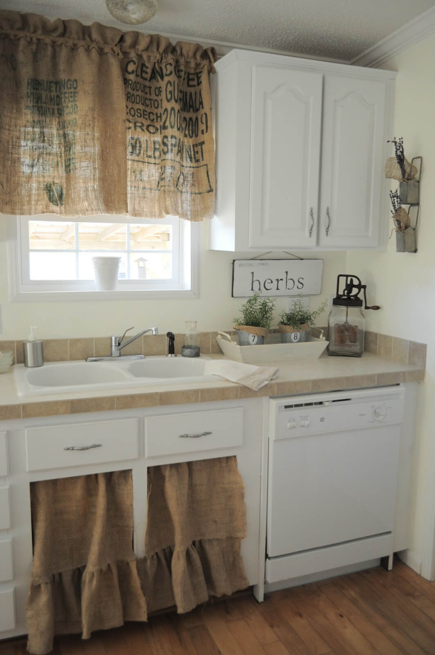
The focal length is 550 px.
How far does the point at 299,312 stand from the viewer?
9.23ft

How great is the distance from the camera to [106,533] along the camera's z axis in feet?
6.63

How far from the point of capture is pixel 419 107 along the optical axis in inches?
96.7

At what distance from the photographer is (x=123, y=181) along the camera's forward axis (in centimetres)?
243

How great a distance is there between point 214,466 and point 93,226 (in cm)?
129

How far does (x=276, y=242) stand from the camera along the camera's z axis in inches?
98.0

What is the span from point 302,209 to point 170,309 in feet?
2.64

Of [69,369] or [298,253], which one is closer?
[69,369]

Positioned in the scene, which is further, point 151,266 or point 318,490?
point 151,266

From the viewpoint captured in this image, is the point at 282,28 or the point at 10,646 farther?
the point at 282,28

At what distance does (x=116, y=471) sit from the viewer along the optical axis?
2076 mm

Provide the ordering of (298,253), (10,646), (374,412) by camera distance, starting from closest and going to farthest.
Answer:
(10,646) < (374,412) < (298,253)

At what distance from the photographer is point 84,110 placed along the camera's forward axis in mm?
2312

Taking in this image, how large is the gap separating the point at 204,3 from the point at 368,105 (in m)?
0.89

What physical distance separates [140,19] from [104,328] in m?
1.32

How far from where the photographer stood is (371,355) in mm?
2814

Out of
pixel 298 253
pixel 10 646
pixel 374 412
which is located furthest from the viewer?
pixel 298 253

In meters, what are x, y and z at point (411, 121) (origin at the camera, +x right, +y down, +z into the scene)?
(0.89, -0.95, 2.51)

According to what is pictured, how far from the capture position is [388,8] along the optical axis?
2229mm

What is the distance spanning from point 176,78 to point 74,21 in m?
0.48

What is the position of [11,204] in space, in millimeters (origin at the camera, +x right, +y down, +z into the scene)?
(-862, -512, 2281)

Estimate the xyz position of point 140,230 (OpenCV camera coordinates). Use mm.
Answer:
(-388, -488, 2752)

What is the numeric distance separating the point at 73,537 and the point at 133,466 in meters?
0.34
